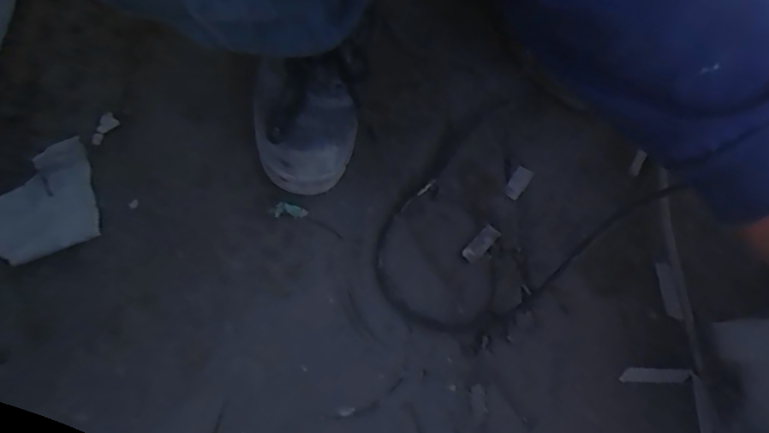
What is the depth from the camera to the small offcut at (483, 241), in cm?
55.6
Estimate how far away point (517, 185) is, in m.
0.577
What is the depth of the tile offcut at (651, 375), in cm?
51.2
